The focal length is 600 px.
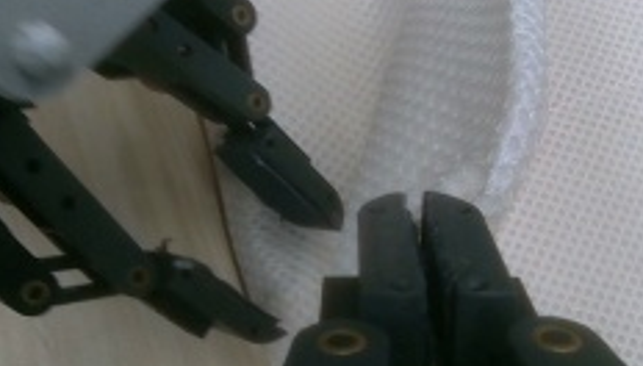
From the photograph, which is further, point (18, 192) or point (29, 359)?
point (29, 359)

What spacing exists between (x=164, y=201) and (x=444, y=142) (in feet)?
0.32

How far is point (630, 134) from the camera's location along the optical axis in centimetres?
21.3

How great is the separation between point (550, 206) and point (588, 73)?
0.06 m

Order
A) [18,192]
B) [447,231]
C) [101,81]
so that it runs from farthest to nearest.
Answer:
[101,81] > [18,192] > [447,231]

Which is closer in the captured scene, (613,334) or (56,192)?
(56,192)

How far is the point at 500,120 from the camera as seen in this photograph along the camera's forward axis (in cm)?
14.5

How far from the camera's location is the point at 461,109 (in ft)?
0.54

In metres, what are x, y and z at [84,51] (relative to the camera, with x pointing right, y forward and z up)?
(-0.036, 0.095, 0.020)

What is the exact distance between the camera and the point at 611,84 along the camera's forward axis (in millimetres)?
219

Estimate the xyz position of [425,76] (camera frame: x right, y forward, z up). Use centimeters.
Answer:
(3.2, 18.6, 3.3)

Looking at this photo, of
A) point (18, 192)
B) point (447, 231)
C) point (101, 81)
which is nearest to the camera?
point (447, 231)

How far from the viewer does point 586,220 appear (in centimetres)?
20.4

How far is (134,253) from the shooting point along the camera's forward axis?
0.486 ft

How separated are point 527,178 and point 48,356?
16.9 centimetres

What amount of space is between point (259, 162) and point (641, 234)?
0.13m

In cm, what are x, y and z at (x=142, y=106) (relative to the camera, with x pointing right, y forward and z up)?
(-6.2, 21.6, 2.7)

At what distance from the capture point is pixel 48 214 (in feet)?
0.44

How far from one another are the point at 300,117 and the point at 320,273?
0.06m

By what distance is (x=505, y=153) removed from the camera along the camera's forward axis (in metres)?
0.14

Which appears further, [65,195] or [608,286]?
[608,286]

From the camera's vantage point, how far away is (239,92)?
16.6 centimetres
